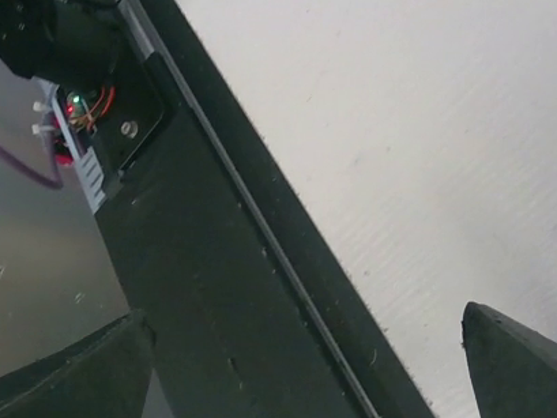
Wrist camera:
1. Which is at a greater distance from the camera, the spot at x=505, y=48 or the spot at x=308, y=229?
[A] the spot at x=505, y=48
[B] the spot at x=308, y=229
B
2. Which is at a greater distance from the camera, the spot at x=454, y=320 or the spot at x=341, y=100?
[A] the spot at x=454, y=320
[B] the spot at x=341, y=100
B
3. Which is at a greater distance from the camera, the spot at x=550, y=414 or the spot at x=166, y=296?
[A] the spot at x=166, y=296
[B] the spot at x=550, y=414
A
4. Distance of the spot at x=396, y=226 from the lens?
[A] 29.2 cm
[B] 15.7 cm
A
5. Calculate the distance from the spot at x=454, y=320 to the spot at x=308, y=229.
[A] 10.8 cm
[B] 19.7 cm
A
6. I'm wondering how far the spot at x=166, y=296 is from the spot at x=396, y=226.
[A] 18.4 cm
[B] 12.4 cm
A
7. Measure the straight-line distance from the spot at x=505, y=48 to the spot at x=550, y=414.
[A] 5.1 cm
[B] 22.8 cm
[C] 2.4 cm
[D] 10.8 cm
B
